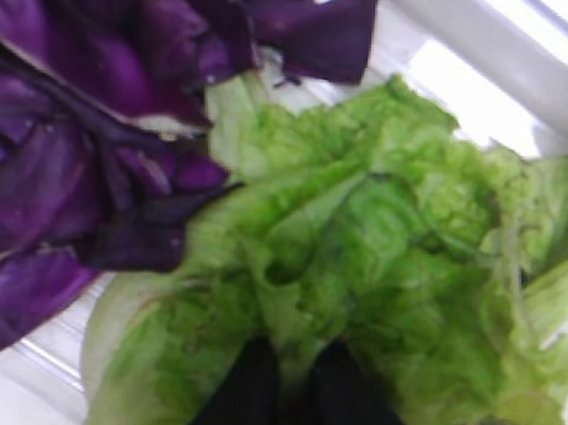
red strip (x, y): Not in the image
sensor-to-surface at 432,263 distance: 10.7 cm
